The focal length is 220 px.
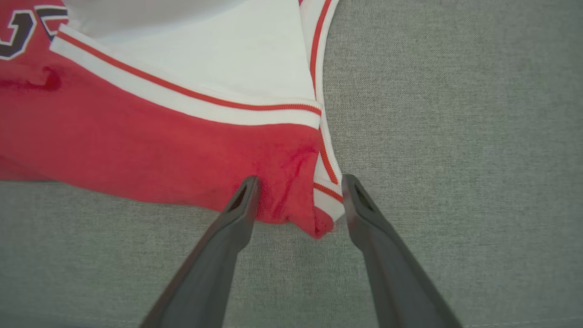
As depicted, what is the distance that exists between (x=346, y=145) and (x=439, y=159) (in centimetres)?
5.4

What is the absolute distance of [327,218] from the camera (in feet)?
0.397

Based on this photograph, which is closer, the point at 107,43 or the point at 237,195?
the point at 237,195

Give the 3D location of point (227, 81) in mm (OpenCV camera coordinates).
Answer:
(-35, -45, 124)

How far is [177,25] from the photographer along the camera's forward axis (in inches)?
5.09

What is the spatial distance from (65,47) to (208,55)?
0.081 meters

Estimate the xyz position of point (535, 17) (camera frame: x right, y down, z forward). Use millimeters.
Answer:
(170, -101, 142)

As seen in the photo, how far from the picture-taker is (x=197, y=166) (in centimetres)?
11.9

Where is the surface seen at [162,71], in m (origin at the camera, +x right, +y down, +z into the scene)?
(-0.072, -0.051, 0.124)

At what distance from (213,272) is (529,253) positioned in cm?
17.2

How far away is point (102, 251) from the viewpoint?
5.11 inches

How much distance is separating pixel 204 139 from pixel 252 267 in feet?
0.249

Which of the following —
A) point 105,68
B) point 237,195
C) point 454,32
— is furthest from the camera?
point 454,32

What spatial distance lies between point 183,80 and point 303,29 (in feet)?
0.249

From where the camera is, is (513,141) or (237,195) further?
(513,141)

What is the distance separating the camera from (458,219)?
125 mm

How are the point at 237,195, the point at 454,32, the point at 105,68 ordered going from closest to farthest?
1. the point at 237,195
2. the point at 105,68
3. the point at 454,32

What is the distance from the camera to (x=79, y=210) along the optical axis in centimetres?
13.1

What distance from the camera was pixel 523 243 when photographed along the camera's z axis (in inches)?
4.83

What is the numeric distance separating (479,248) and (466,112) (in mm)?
79

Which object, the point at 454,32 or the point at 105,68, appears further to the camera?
the point at 454,32

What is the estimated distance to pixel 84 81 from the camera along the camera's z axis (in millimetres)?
120

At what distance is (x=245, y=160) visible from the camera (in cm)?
11.8
